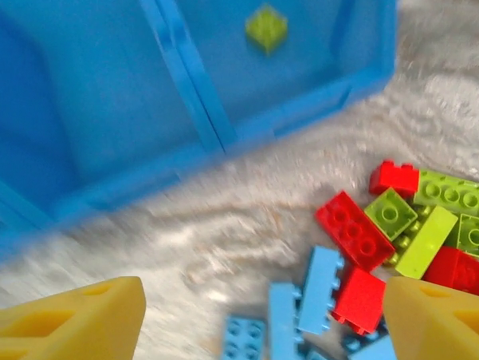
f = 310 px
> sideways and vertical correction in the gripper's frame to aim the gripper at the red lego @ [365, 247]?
In the end effector's frame, pointing the fingers straight at the red lego @ [365, 247] calls for a shift of 0.084 meters right and 0.091 meters down.
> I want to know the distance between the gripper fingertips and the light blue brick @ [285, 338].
It measures 0.163 meters.
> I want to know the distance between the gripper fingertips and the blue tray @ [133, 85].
It measures 0.292 meters.
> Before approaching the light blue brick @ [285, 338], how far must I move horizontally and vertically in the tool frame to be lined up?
The gripper should go 0.018 meters right and 0.136 meters down.
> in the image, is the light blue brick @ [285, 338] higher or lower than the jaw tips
The light blue brick @ [285, 338] is lower in the image.
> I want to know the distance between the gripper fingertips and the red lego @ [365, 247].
It measures 0.186 meters.
